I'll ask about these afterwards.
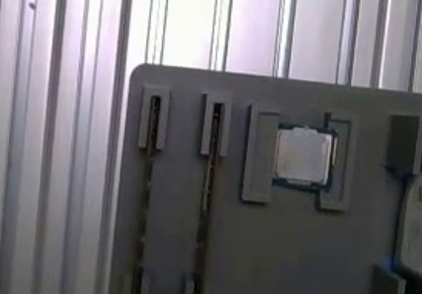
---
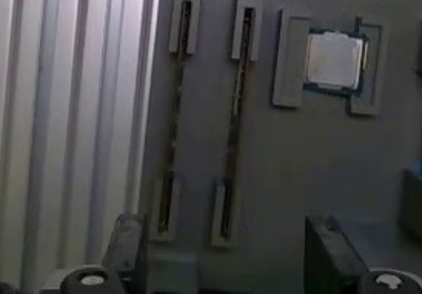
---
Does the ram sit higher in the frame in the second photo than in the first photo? yes
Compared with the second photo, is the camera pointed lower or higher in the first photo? higher
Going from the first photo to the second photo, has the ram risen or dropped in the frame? risen
